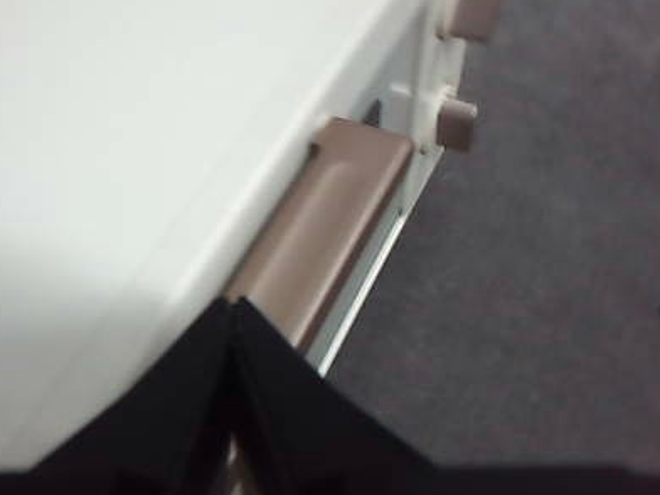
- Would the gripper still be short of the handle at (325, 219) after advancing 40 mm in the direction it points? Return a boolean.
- true
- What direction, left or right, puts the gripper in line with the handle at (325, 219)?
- Pretty sure it's right.
